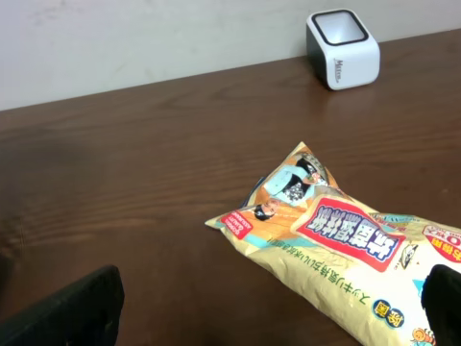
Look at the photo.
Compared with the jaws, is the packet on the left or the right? right
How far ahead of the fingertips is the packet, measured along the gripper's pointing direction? 0.100 metres
